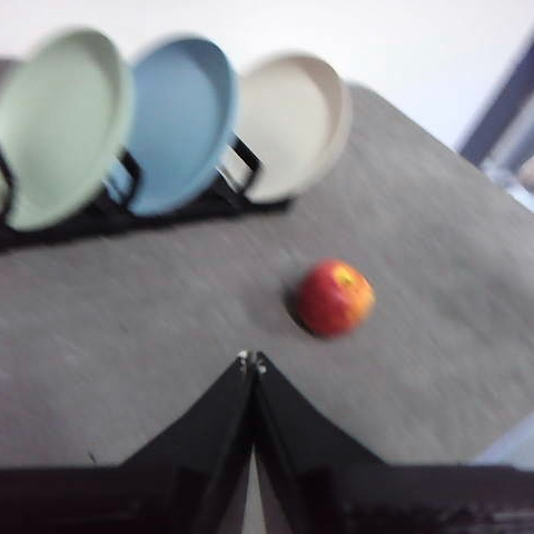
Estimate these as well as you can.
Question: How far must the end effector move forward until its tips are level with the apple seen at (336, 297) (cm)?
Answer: approximately 33.0 cm

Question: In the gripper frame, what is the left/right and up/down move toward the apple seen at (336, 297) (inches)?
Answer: 3.2 in right; 4.9 in down

